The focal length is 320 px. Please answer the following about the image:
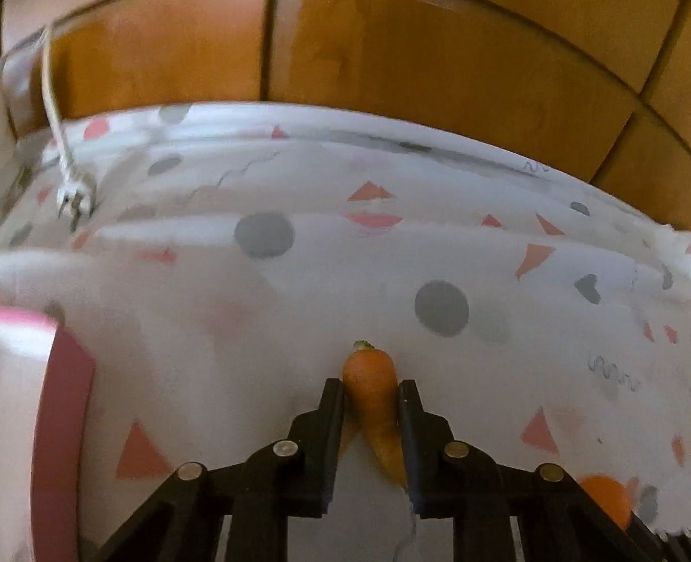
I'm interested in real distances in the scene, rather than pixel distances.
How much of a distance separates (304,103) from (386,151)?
0.295 ft

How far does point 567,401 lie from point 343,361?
0.130 m

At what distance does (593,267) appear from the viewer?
186 mm

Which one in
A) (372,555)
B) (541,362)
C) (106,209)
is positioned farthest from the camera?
(106,209)

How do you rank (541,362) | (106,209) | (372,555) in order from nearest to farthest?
(372,555)
(541,362)
(106,209)

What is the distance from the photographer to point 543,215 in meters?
0.234

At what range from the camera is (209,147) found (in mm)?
224

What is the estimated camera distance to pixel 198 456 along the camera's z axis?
3.85 inches

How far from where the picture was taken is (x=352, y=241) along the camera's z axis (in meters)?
0.159

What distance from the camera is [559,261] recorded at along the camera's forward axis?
17.7 cm

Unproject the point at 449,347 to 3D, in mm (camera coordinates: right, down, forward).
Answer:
(52, 33, 149)

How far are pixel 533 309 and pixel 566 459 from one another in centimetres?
9.4

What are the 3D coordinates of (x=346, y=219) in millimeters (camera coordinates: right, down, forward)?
(0, -31, 157)

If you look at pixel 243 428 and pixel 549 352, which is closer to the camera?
pixel 243 428

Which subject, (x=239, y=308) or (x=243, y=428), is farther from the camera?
(x=239, y=308)

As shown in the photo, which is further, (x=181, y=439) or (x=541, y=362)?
(x=541, y=362)

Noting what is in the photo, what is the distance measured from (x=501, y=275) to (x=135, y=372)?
0.202m

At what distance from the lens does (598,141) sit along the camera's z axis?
248 millimetres

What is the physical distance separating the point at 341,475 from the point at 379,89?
0.285 metres

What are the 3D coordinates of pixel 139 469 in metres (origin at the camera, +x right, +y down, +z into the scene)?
(-0.083, 0.071, 0.088)

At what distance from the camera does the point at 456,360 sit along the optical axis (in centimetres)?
14.5

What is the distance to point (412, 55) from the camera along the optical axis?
8.58 inches

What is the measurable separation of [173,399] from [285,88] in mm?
259
